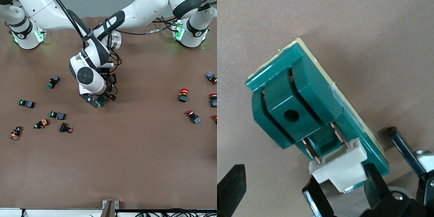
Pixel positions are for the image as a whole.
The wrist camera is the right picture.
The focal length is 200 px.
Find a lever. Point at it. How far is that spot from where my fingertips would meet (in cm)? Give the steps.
Where the fingertips would meet: at (304, 166), depth ≈ 16.4 cm
Lever: at (339, 168), depth ≈ 13.0 cm
Ahead = object depth - fingertip depth = 13.0 - 16.4 = -3.4 cm
Right of the fingertips ≈ 2.5 cm
Down from the fingertips ≈ -1.1 cm
Straight-line distance = sqrt(ahead^2 + right^2 + down^2) = sqrt((-3.4)^2 + 2.5^2 + (-1.1)^2) = 4.4 cm
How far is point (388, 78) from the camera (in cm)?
14.9
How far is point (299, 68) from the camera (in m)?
0.115
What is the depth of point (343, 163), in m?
0.129
